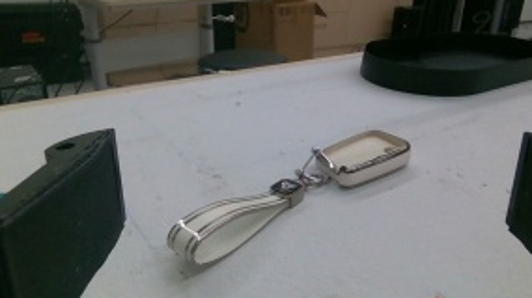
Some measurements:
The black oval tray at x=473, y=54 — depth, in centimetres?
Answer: 61.9 centimetres.
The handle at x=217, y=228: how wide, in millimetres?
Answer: 23 millimetres.
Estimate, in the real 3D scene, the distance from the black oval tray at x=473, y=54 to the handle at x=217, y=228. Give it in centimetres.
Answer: 56.8 centimetres.
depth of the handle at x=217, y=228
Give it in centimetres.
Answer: 18.5 centimetres.
